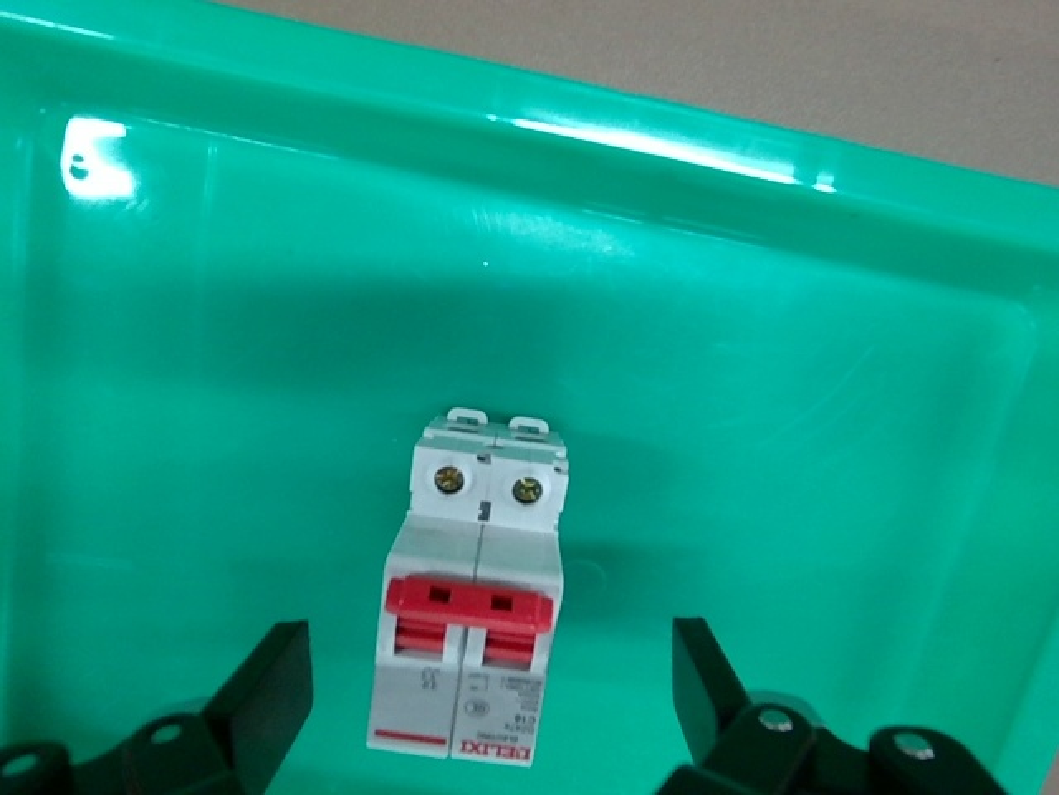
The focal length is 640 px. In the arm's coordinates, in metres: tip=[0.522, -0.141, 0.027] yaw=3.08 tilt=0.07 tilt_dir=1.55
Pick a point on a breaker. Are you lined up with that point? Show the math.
Breaker: pixel (467, 603)
Where the gripper would land: (491, 633)
Gap right in the image ≈ -0.002 m
Gap up in the image ≈ 0.029 m
Image right, in the arm's axes = (cos(yaw), sin(yaw)) = (cos(3.08), sin(3.08)) = (-0.998, 0.062)
Image up, in the arm's axes = (-sin(yaw), cos(yaw)) = (-0.062, -0.998)
Move = gap right × image right + gap up × image up = -0.002 × (-0.998, 0.062) + 0.029 × (-0.062, -0.998) = (0.000, -0.029) m
Goal = tip + move = (0.522, -0.141) + (0.000, -0.029) = (0.522, -0.170) m
Length of the move = √(0.000² + (-0.029)²) = 0.029 m
Lined up (within 0.02 m)? 0.029 ≥ 0.02, so no
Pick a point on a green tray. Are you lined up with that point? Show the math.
Green tray: pixel (745, 332)
Where the gripper would land: (491, 633)
Gap right in the image ≈ 0.073 m
Gap up in the image ≈ 0.073 m
Image right, in the arm's axes = (cos(yaw), sin(yaw)) = (cos(3.08), sin(3.08)) = (-0.998, 0.062)
Image up, in the arm's axes = (-sin(yaw), cos(yaw)) = (-0.062, -0.998)
Move = gap right × image right + gap up × image up = 0.073 × (-0.998, 0.062) + 0.073 × (-0.062, -0.998) = (-0.077, -0.068) m
Goal = tip + move = (0.522, -0.141) + (-0.077, -0.068) = (0.445, -0.209) m
Length of the move = √((-0.077)² + (-0.068)²) = 0.103 m
Lined up (within 0.02 m)? 0.103 ≥ 0.02, so no
